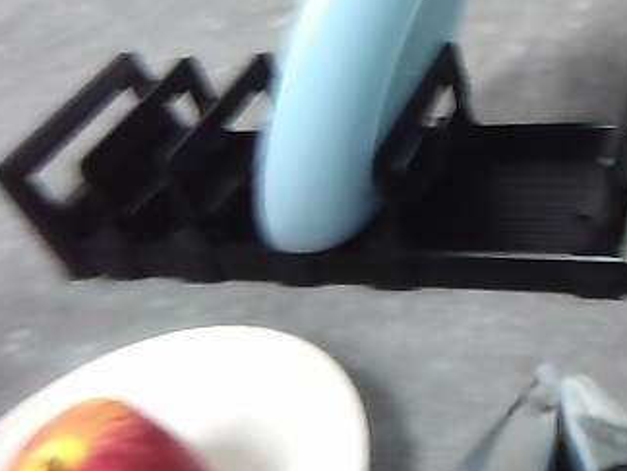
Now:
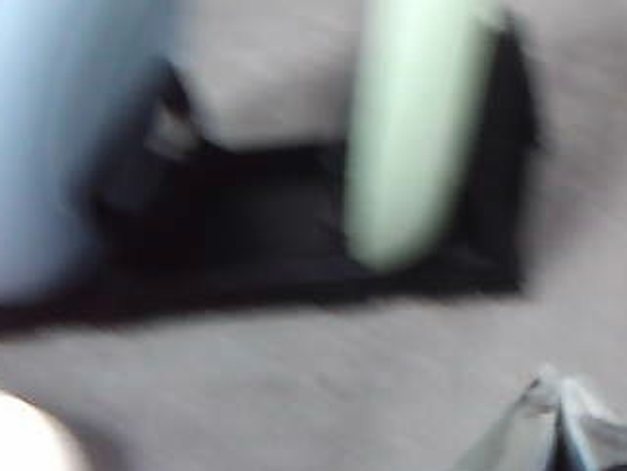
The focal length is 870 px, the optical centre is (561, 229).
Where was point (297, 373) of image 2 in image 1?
[548, 353]
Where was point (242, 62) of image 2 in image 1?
[498, 42]
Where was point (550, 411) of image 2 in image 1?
on the gripper
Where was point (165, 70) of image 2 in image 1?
[446, 54]
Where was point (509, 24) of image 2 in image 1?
out of view
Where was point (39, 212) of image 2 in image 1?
[345, 182]
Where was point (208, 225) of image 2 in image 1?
[468, 200]
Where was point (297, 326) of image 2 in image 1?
[548, 307]
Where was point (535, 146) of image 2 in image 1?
out of view
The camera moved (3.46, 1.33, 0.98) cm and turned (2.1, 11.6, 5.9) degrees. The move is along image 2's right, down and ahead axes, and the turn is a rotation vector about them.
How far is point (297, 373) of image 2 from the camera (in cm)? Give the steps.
Match in image 1: (548, 353)
Lens distortion: small
Corrected for the turn = (548, 353) rotated by (-2.1, -11.6, -5.9) degrees = (384, 399)
Shift in x = 384 - 297 = 87 px
Pixels from centre = 384 - 561 = -177 px
Depth = (focal length * move right - pixels from centre * move ahead) / shift = (870 * 3.46 - (-177) * 0.98) / 87 = (3010.2 - (-173.46)) / 87 = 3183.66 / 87 = 36.6 cm
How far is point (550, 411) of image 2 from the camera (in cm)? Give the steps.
Match in image 1: it moves with the camera, so can't triangulate
Depth: about 11.5 cm
